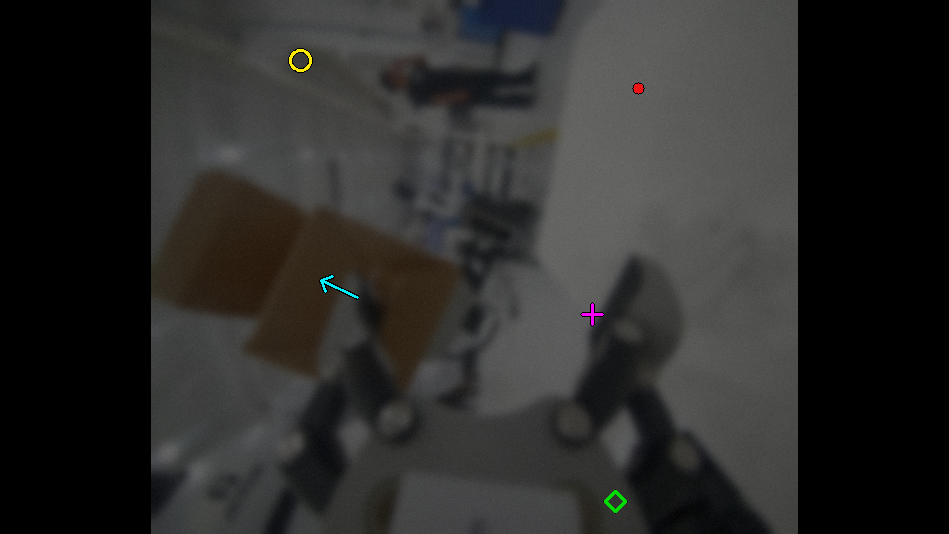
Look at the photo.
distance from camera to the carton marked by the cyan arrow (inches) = 5.2
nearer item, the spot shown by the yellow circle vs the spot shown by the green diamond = spot shown by the green diamond
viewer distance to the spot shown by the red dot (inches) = 15.2
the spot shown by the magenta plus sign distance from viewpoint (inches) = 17.3
